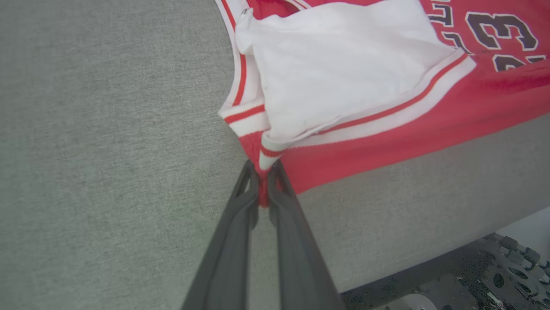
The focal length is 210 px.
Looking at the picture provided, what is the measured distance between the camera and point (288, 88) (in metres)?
0.137

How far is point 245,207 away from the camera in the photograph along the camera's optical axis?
7.4 centimetres

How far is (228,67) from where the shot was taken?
15.6 centimetres

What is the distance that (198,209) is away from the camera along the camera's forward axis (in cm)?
14.1

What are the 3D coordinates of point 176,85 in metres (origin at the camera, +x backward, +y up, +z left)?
(-0.150, 0.044, 0.070)

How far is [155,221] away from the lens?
137mm

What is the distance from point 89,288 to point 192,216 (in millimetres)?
81

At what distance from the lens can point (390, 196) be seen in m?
0.157

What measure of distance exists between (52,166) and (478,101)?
31.9 centimetres

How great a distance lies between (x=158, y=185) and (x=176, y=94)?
0.064 m

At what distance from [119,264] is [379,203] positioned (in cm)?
18.4

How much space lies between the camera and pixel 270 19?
15.5 cm

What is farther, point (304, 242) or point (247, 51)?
point (247, 51)

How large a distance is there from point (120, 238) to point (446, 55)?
0.275 m

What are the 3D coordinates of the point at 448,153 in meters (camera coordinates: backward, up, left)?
(-0.167, -0.006, -0.141)

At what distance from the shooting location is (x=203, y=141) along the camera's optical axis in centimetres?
14.6

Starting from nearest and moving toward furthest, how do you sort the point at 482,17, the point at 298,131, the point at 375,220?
the point at 298,131
the point at 375,220
the point at 482,17

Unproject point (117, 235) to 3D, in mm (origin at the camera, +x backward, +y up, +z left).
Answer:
(-134, -58, 103)

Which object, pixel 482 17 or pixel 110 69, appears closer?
pixel 110 69

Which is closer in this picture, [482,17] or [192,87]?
[192,87]

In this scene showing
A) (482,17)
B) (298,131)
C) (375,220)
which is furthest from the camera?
(482,17)

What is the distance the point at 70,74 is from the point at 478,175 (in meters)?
0.326

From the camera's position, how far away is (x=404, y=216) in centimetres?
15.7
